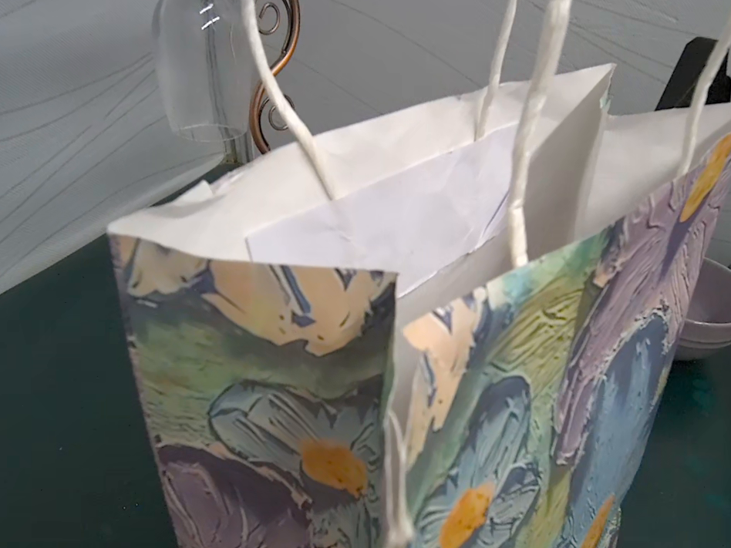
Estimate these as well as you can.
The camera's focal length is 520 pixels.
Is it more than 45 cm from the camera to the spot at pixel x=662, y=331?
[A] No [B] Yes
A

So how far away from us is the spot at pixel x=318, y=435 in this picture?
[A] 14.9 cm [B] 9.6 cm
B

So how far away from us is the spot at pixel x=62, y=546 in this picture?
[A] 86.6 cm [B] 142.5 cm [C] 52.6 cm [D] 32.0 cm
D

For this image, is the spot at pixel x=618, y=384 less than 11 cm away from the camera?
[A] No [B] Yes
A

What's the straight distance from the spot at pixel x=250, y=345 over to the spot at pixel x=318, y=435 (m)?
0.020 m.

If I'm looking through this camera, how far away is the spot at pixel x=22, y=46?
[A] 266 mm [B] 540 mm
B

